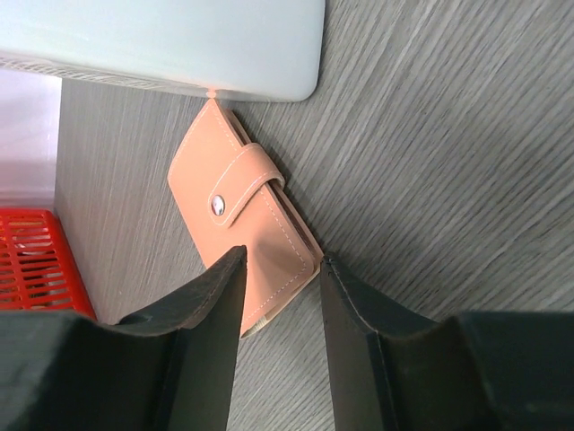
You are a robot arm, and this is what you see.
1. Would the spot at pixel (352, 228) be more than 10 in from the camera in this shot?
No.
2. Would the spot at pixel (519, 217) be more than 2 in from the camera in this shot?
Yes.
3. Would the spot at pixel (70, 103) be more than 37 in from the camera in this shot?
No.
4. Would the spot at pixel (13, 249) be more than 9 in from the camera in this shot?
Yes.
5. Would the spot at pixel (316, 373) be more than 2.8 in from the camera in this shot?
Yes.
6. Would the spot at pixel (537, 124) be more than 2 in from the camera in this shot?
Yes.
